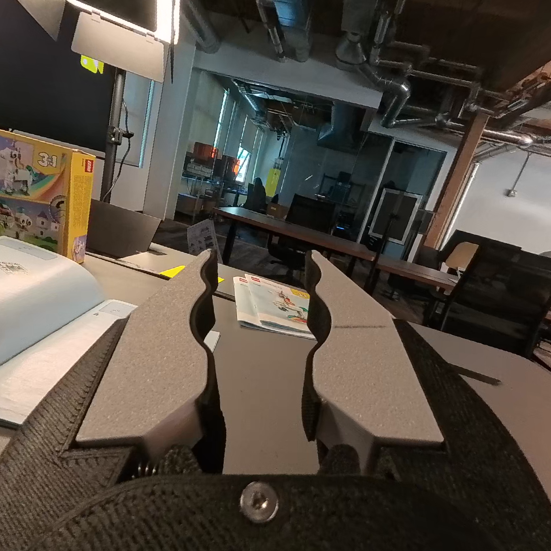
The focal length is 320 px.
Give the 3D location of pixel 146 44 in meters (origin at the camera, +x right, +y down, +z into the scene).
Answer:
(-0.270, -0.474, 0.652)

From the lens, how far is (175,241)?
4108 millimetres

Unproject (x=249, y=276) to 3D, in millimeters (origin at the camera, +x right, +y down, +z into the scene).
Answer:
(-48, 2, 538)

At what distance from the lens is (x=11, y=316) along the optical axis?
8.67 inches

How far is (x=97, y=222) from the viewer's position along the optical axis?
550 mm

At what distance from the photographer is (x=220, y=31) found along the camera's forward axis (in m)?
4.72

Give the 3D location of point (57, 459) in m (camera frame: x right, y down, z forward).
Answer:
(-0.041, 0.035, 0.057)

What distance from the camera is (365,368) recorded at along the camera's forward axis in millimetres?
78

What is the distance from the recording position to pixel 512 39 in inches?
147.34

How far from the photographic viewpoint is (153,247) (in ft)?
1.93

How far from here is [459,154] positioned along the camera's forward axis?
177.15 inches

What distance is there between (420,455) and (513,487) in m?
0.01

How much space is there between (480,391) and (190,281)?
1.335 feet

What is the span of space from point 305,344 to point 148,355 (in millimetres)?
307

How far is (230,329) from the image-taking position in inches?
13.99
